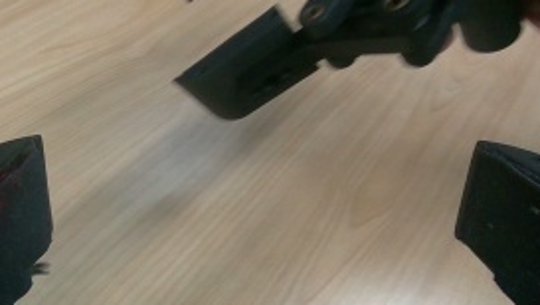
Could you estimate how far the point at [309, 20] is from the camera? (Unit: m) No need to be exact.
0.12 meters
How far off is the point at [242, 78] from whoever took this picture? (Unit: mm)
129 millimeters
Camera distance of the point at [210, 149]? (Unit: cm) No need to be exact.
26 centimeters
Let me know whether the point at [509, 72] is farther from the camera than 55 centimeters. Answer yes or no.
No
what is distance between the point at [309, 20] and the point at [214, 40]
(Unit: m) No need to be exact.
0.21 meters
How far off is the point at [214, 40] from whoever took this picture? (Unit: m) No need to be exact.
0.32 meters
